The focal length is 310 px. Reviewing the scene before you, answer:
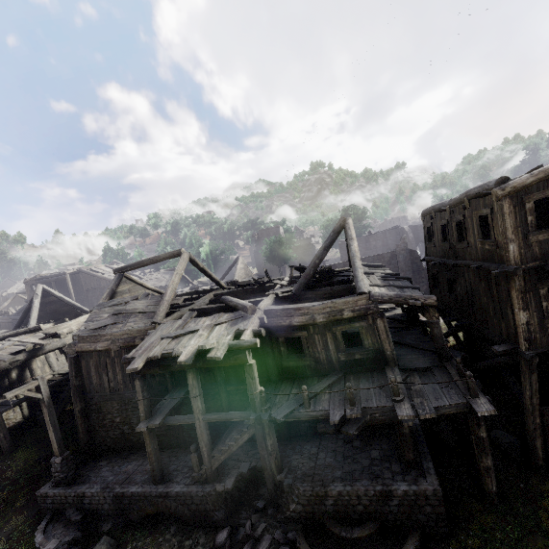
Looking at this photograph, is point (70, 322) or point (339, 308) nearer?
point (339, 308)

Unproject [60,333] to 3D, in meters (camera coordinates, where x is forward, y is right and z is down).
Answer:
(20.66, -14.04, 3.88)

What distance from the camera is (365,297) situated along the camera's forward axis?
11.9 m

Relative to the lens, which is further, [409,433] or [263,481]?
[263,481]

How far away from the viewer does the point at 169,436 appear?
14.5 m

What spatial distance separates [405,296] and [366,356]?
2.78 m

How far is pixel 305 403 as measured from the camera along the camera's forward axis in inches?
414

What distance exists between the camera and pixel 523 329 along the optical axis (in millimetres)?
9870

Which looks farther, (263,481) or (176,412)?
(176,412)

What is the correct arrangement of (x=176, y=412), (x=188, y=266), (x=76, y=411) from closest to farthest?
(x=176, y=412)
(x=76, y=411)
(x=188, y=266)

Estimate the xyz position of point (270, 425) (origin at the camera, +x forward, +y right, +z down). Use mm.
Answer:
(10883, -120, 5374)

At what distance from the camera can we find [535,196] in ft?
31.5

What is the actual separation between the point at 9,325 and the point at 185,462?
4409cm

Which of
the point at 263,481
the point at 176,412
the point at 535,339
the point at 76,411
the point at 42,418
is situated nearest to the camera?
the point at 535,339

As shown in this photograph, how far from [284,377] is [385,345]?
171 inches

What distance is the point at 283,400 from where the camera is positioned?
11389 mm

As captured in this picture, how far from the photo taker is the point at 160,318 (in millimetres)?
14200

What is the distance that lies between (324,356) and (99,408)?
1131cm

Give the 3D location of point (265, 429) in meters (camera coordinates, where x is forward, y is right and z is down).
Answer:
(10.83, -0.29, 5.48)

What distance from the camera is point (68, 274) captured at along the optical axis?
41645 millimetres

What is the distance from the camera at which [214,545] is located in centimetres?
1050

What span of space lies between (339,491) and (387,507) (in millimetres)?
1482

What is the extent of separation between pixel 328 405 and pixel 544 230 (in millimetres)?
9099
